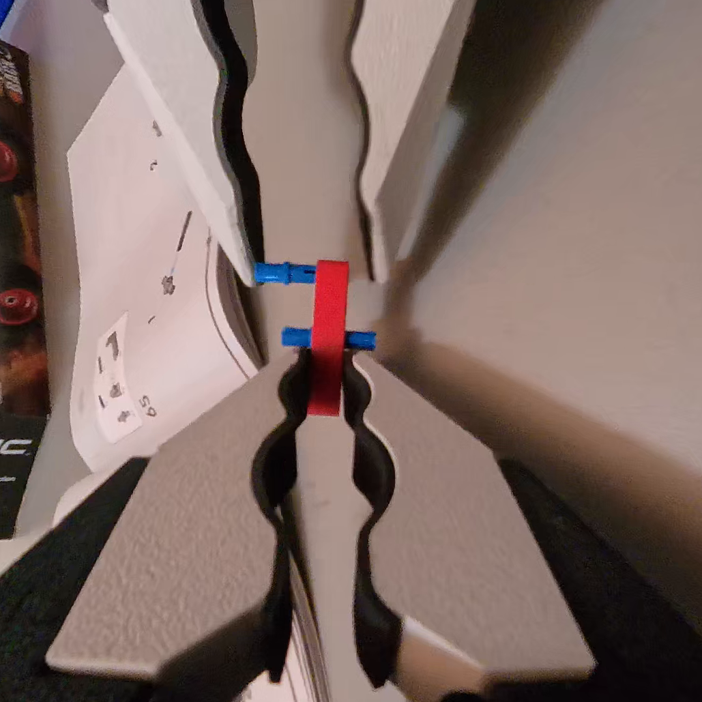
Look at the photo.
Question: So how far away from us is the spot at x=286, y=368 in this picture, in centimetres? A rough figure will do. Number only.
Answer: 12

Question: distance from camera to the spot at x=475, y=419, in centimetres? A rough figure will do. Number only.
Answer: 13

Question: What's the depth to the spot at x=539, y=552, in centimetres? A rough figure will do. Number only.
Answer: 8

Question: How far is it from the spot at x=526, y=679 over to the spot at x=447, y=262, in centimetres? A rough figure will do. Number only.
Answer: 11

